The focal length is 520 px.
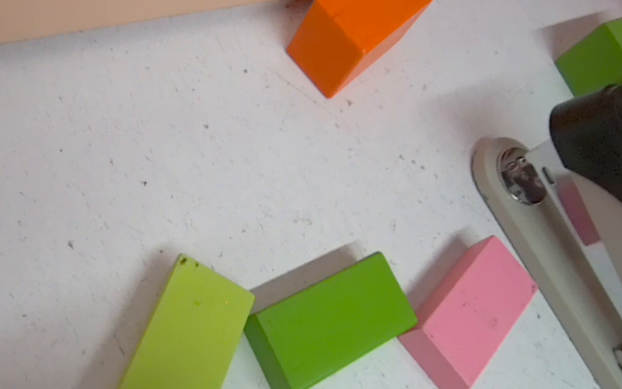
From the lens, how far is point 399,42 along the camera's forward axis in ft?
0.923

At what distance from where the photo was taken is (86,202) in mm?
173

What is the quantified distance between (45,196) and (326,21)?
0.128 metres

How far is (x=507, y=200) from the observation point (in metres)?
0.259

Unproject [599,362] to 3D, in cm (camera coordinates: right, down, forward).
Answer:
(12.2, 7.1, 24.8)

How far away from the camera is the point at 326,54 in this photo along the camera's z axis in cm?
23.4

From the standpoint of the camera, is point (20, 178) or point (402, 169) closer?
point (20, 178)

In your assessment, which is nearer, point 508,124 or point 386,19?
point 386,19

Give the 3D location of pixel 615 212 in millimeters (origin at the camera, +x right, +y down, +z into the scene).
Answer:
(115, 9, 233)

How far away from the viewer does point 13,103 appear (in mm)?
176

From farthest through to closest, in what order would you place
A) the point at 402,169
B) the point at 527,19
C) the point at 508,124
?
the point at 527,19
the point at 508,124
the point at 402,169

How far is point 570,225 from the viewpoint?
0.253 metres

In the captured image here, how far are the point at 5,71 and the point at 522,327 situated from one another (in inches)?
9.11

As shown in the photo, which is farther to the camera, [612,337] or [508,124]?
[508,124]

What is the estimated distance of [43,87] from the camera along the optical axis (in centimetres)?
18.4

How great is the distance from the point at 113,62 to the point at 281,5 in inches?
3.45

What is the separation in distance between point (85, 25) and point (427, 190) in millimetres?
156

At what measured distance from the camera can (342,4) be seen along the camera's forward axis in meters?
0.230

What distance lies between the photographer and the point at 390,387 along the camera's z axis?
7.89 inches

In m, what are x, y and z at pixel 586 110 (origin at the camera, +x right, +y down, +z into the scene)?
(0.102, -0.027, 0.234)

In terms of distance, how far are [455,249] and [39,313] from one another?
17.4 centimetres

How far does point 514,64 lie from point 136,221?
225 millimetres

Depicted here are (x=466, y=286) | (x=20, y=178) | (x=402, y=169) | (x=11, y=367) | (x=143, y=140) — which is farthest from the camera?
(x=402, y=169)
